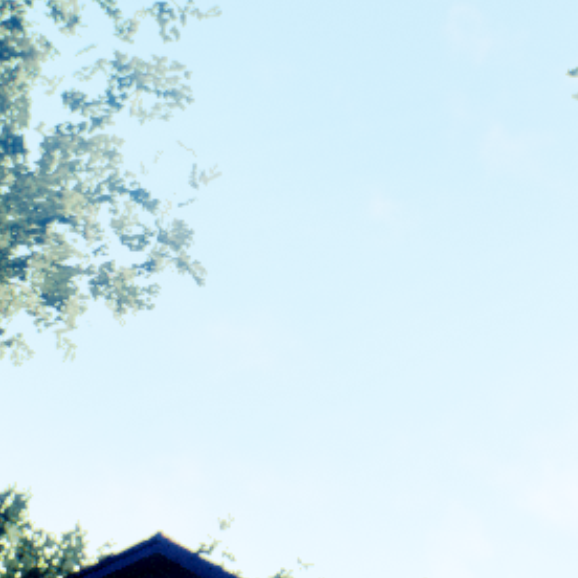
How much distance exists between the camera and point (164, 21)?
14.0m

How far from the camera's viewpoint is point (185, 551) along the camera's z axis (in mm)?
8579

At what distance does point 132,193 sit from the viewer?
19.0m

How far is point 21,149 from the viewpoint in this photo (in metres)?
14.6

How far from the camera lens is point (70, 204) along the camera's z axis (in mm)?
13767
